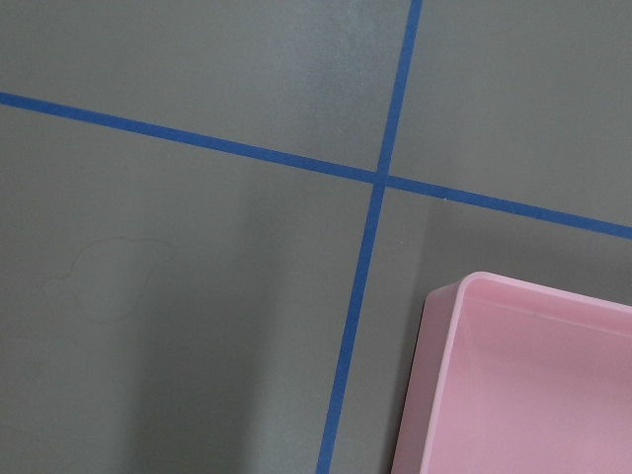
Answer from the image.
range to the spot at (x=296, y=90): 39.0 centimeters
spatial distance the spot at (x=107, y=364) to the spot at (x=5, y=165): 18.4 centimeters
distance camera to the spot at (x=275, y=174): 38.1 centimeters
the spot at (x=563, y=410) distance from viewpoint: 36.5 centimeters
